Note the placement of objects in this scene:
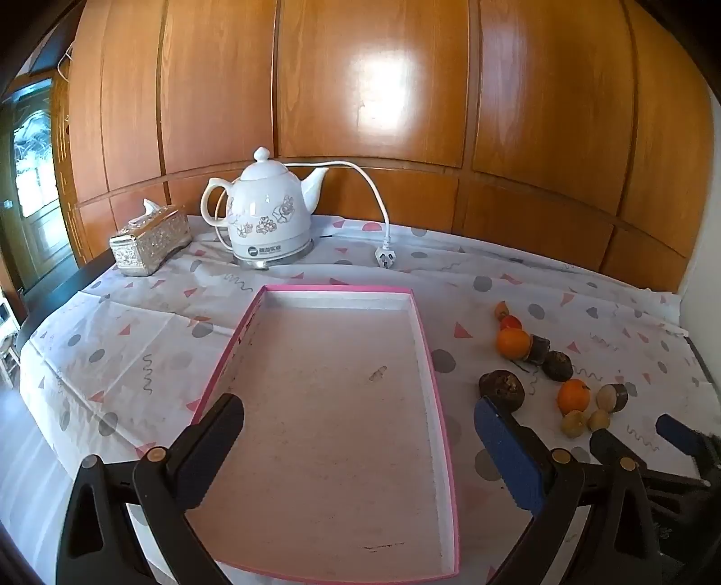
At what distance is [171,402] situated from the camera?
218 millimetres

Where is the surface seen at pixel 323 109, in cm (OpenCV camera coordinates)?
(-6.6, -39.5, 42.6)

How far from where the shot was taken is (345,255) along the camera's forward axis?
0.471 meters

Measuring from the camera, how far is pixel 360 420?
218 millimetres

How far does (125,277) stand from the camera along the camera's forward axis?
0.432 m

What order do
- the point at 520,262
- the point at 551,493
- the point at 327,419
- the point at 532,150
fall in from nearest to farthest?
the point at 551,493 → the point at 327,419 → the point at 532,150 → the point at 520,262

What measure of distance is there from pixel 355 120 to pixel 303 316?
38.6 centimetres

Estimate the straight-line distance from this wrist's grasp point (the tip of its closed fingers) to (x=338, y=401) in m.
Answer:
0.112

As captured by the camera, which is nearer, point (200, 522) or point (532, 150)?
point (200, 522)

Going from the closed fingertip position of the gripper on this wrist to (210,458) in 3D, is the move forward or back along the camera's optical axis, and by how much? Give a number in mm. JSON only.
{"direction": "back", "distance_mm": 57}

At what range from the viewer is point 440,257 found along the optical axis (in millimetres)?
479

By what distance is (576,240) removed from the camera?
0.449 m

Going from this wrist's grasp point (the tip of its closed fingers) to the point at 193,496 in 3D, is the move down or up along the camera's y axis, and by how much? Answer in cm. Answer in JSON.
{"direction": "down", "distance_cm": 2.1}

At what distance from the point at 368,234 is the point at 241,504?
1.560 ft

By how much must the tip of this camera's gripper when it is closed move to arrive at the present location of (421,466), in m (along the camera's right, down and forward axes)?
(0.048, 0.081, 0.053)

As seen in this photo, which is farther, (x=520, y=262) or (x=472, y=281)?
(x=520, y=262)

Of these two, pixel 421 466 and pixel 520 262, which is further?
pixel 520 262

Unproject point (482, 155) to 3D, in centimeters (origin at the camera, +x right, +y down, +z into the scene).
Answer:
(23.2, -29.7, 41.7)

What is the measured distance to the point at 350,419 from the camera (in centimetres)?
21.8

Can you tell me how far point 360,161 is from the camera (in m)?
0.484

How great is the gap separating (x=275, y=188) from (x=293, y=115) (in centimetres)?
21.0

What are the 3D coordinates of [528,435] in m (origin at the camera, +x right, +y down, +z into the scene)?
(0.056, 0.040, 0.072)

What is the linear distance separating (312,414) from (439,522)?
0.135 meters

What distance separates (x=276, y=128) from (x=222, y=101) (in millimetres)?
170

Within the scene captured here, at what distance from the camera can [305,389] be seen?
9.55 inches

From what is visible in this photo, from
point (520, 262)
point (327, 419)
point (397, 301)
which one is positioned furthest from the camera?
point (520, 262)

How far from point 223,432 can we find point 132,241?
52.0cm
